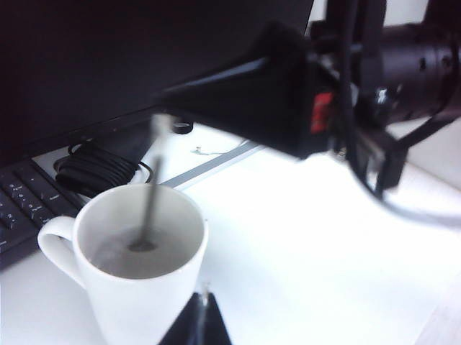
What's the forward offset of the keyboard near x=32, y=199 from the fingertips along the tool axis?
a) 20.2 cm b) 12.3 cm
a) 20.2 cm
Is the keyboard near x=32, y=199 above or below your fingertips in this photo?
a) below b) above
b) above
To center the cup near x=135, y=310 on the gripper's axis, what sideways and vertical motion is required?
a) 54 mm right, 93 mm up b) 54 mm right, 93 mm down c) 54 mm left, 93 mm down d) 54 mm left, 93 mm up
c) 54 mm left, 93 mm down
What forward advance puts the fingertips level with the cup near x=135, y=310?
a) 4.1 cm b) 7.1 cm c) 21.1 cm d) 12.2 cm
b) 7.1 cm
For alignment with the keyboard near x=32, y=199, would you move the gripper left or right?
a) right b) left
b) left
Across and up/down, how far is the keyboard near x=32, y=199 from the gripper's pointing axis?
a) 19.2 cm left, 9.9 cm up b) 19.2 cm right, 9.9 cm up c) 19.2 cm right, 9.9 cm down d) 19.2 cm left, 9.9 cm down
d) 19.2 cm left, 9.9 cm down
